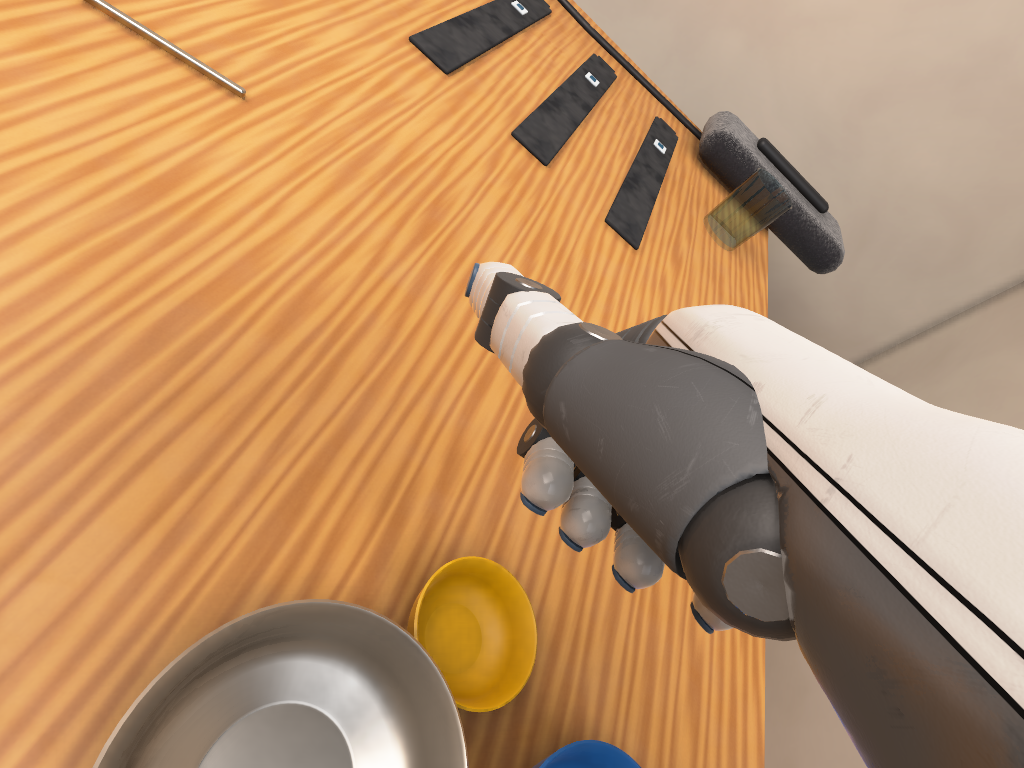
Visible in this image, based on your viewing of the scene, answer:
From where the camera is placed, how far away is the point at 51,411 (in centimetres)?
30.9

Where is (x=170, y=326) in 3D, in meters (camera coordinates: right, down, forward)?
(-0.228, -0.038, 0.370)

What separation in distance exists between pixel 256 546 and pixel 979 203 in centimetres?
179.6

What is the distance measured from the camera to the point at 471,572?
1.249ft

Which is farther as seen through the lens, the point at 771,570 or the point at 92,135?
the point at 92,135

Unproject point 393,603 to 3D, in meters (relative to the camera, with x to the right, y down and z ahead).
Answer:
(-0.078, 0.145, 0.366)

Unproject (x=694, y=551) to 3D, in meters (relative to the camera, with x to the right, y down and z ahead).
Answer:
(0.033, 0.030, 0.100)

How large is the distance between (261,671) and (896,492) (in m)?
0.317

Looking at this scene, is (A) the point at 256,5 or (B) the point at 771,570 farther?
(A) the point at 256,5

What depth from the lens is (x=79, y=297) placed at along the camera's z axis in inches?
13.62

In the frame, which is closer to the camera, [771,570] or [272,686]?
[771,570]

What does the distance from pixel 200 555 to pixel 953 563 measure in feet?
1.144

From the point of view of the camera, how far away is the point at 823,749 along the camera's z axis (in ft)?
3.708

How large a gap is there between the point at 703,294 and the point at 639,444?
0.821m

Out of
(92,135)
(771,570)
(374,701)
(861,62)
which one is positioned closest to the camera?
(771,570)

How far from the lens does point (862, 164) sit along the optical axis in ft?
4.696

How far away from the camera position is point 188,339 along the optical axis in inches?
14.66

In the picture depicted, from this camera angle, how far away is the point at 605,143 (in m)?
0.936

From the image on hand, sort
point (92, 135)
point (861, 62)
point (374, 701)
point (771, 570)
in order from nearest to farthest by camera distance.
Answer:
point (771, 570) < point (374, 701) < point (92, 135) < point (861, 62)

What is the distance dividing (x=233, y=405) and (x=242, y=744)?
196 millimetres

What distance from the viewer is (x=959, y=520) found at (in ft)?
0.231

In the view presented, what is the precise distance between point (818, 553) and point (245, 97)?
1.943 ft

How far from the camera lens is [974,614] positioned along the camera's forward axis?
0.064m
